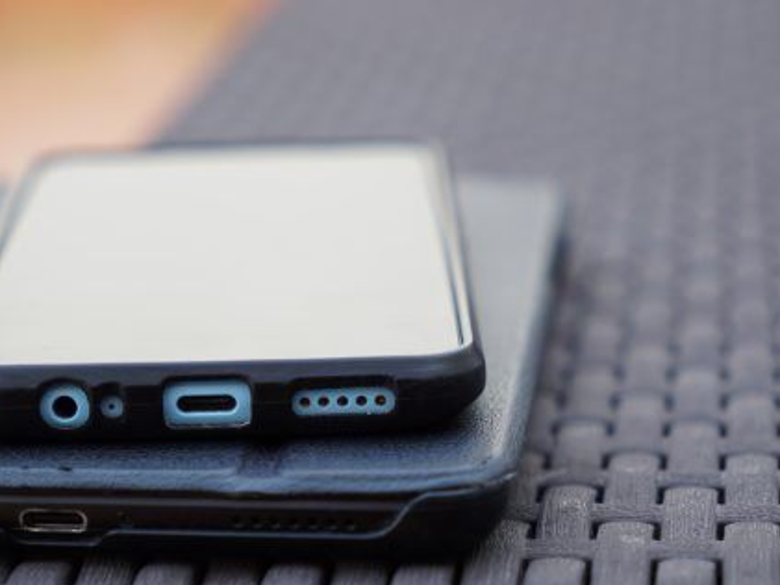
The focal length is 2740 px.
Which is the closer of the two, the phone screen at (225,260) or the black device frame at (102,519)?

the black device frame

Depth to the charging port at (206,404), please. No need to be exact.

38 centimeters

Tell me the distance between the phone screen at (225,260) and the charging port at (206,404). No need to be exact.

6 centimeters

